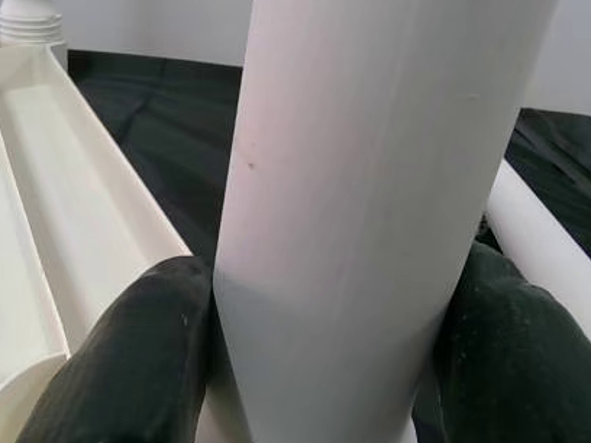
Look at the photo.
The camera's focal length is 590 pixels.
The distance from the camera to the spot at pixel x=543, y=348 is 65 millimetres.
A straight line from the spot at pixel x=306, y=336 to the spot at pixel x=507, y=303 would be 25 millimetres long.
Of the spot at pixel x=410, y=91 and the spot at pixel x=174, y=267, the more distant from the viewpoint is the spot at pixel x=174, y=267.
The spot at pixel x=546, y=327 lies at a distance from the spot at pixel x=410, y=91 of about 32 millimetres.
Relative to the camera, the spot at pixel x=306, y=336 sits at a depth of 73 millimetres.
The distance of the spot at pixel x=54, y=60 from the spot at pixel x=543, y=348 is about 432 millimetres.
From the look of it, the spot at pixel x=54, y=60 is 419 millimetres from the camera.
The distance between the lens and the spot at pixel x=546, y=327 is 68 millimetres.
